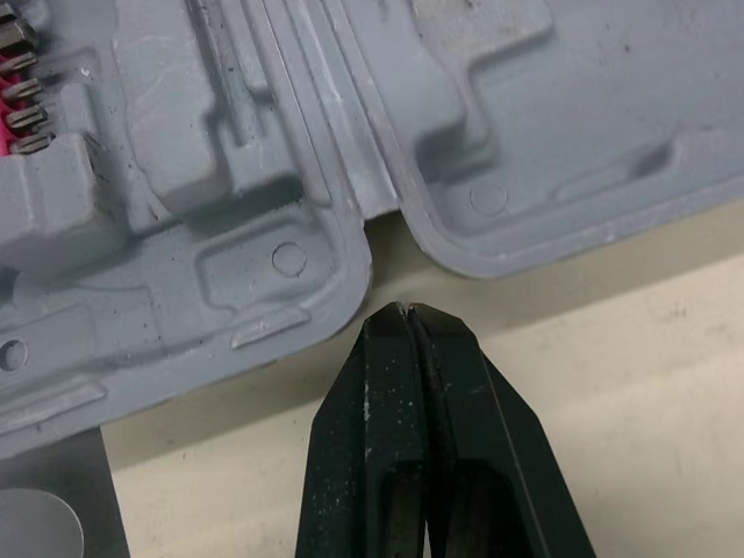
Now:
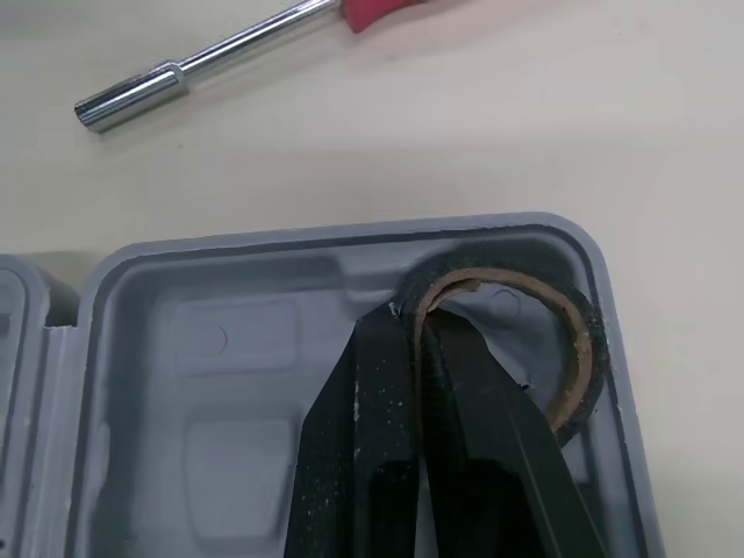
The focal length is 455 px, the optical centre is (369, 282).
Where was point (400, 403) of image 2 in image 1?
on the gripper
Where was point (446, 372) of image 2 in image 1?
on the gripper
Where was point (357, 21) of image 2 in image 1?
out of view
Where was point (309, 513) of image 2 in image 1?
on the gripper
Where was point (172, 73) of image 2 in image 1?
out of view
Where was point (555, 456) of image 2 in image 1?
on the gripper
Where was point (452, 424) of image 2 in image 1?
on the gripper
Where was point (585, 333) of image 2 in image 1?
out of view
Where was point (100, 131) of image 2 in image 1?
out of view
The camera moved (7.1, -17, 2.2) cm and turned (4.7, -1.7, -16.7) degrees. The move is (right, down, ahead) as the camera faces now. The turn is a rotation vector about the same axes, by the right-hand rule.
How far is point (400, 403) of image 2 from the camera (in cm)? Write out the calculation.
Match in image 1: it moves with the camera, so can't triangulate
Depth by eye ≈ 6.3 cm
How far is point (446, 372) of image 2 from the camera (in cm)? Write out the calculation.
Match in image 1: it moves with the camera, so can't triangulate
Depth by eye ≈ 6.8 cm
